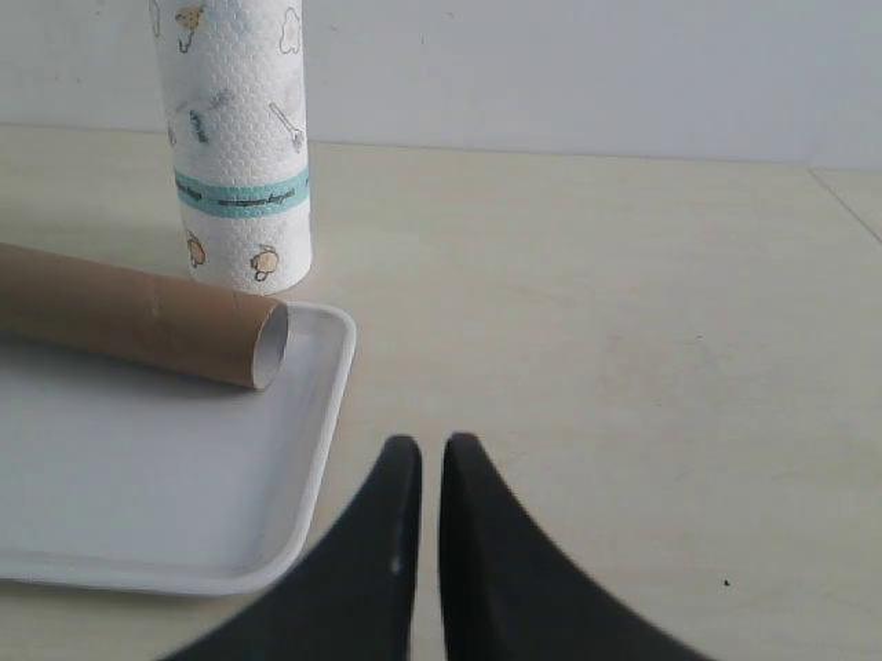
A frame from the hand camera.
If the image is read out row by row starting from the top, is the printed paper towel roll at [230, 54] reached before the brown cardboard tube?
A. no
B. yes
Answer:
B
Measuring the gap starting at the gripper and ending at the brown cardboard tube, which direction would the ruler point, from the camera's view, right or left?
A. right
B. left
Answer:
B
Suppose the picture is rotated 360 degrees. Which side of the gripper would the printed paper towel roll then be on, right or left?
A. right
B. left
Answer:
B
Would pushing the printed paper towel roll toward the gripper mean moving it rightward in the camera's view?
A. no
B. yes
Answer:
B
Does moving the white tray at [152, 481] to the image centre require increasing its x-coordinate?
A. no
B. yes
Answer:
B
